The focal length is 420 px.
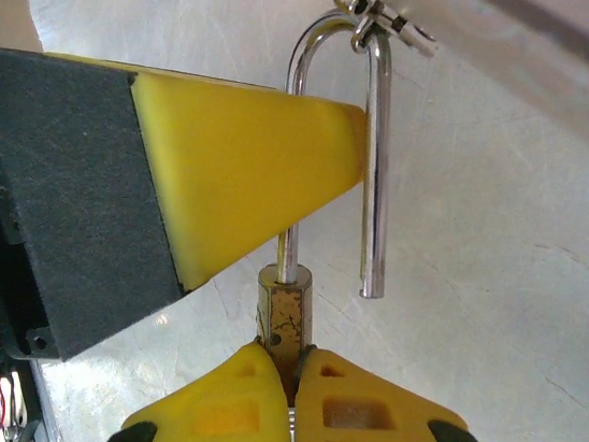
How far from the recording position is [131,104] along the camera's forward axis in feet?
0.200

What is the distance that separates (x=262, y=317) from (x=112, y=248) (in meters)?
0.037

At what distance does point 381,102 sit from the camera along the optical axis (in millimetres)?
78

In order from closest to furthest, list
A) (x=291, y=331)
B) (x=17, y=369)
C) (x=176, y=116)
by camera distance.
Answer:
1. (x=176, y=116)
2. (x=291, y=331)
3. (x=17, y=369)

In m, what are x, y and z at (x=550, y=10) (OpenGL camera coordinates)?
(0.063, 0.052, -0.105)

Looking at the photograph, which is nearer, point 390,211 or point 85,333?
point 85,333

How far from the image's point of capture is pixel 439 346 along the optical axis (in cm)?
12.3

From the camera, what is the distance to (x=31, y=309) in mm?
87

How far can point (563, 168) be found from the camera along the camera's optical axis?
0.103 metres

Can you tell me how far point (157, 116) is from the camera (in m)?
0.060

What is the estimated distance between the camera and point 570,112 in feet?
0.335

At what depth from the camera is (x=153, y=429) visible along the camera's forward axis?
0.062 meters

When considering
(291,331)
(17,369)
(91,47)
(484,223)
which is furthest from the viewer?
(17,369)

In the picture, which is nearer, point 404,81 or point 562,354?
point 562,354

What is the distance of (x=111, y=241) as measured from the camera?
66 mm

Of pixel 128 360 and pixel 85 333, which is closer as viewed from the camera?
pixel 85 333

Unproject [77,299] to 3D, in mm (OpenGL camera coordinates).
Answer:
(-37, -13, -71)

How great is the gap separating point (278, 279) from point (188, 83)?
0.045 meters

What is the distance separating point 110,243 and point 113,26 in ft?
0.798

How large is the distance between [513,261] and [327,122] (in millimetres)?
69

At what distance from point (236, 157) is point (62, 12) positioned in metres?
0.336

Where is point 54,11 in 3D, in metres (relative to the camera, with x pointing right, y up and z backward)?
(-0.190, 0.166, -0.326)

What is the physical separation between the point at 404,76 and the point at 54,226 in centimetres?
10.6
